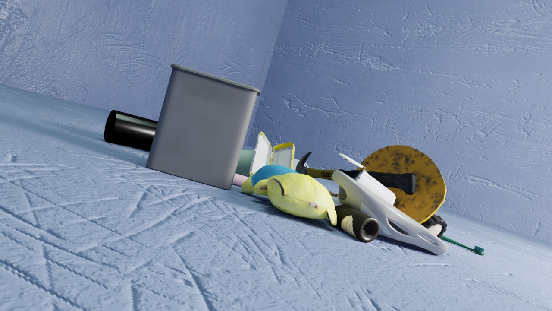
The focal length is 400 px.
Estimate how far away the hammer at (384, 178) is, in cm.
98.6
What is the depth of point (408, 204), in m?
0.908
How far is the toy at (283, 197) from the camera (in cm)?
78.5
